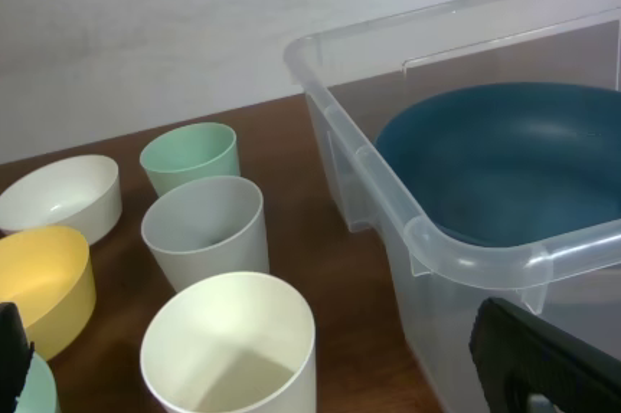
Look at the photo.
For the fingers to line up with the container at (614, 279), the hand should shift 125 millimeters right.
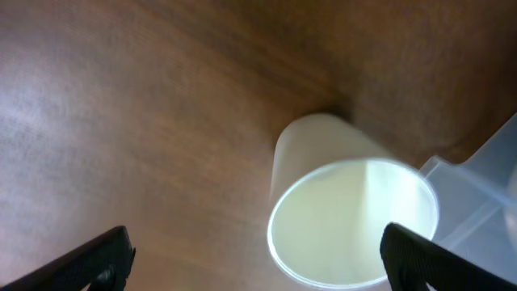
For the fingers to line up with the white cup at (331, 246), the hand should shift 43 millimeters right.
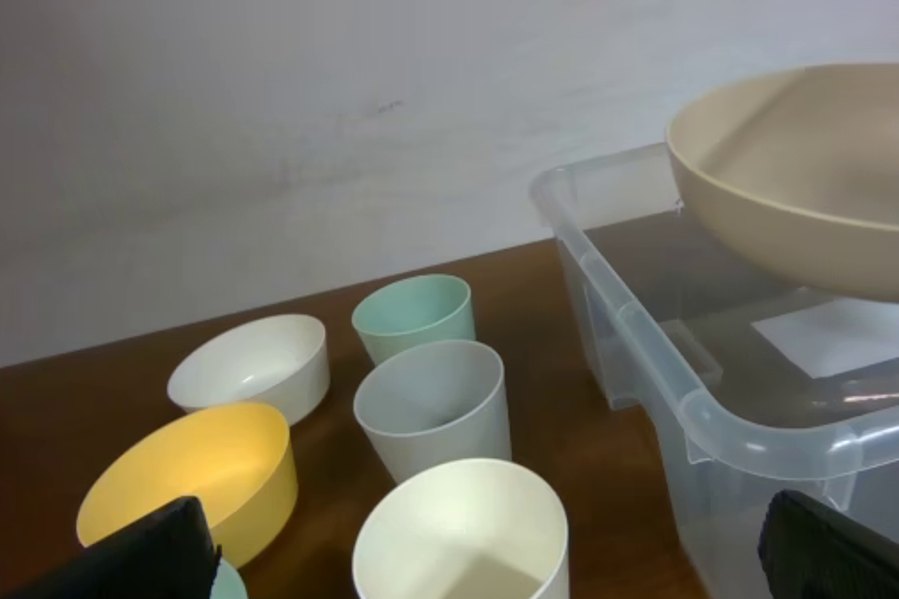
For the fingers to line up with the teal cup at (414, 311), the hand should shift 55 millimeters left.
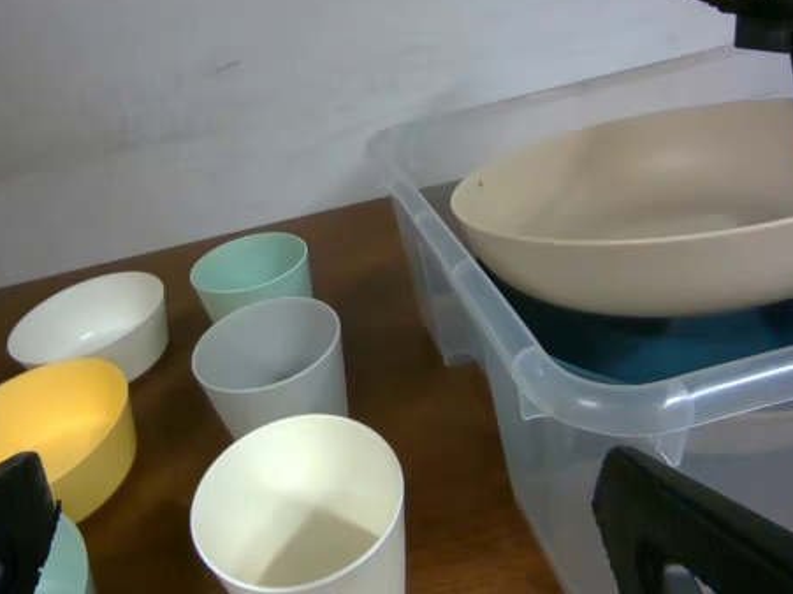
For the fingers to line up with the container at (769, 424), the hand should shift 125 millimeters right.
